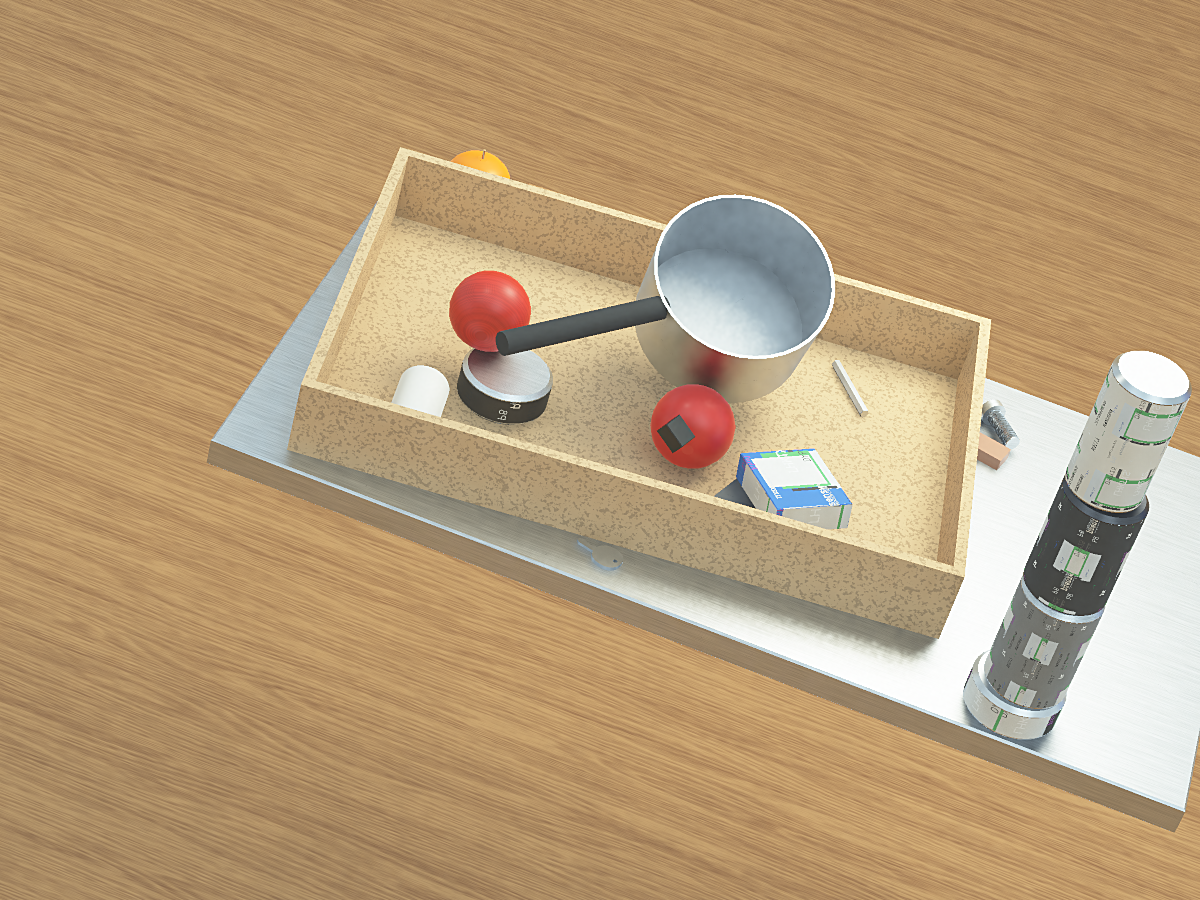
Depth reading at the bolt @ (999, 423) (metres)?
Around 2.9 metres.
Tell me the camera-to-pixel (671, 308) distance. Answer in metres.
I'd say 2.8 metres.
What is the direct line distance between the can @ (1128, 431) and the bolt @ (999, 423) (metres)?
Approximately 0.5 metres.
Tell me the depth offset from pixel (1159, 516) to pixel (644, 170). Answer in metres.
Close to 1.5 metres.
